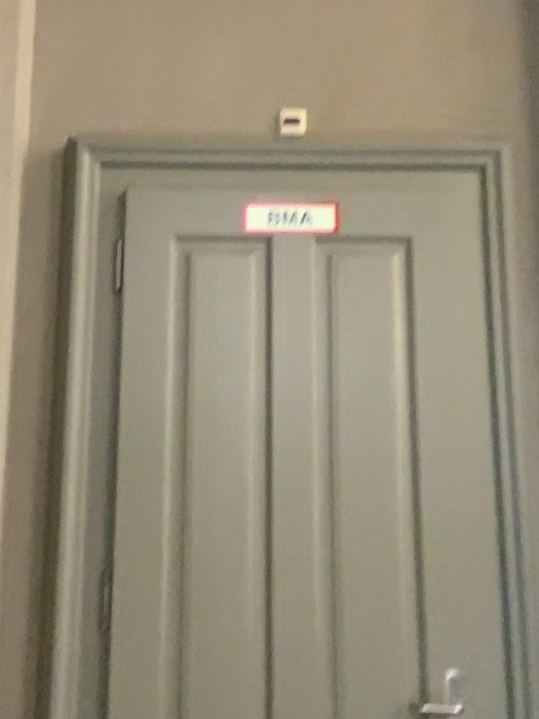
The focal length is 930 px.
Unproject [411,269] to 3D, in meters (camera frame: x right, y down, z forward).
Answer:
(0.44, -0.28, 2.89)

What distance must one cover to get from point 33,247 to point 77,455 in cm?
69

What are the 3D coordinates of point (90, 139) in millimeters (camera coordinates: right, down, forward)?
(-578, -712, 2993)

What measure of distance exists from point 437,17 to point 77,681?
2.42 meters

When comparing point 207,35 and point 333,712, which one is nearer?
point 333,712

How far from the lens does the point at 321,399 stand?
2.77 m

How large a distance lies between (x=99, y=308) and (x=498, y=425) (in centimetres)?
125

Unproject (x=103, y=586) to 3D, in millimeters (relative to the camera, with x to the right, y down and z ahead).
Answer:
(-472, 647, 2625)

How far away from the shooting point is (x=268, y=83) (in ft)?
10.2

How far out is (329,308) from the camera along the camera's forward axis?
9.30ft

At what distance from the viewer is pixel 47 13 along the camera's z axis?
10.2ft

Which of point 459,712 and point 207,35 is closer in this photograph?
point 459,712

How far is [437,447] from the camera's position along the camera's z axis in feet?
9.10

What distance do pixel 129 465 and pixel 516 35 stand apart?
6.36ft

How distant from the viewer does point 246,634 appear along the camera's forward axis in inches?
103

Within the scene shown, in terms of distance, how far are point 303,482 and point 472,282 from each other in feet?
2.69

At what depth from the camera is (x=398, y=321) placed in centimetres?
285

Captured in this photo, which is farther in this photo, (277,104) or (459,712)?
(277,104)

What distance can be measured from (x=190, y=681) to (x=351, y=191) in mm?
1535

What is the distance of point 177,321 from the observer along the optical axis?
2.79m

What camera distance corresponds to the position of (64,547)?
2652 mm
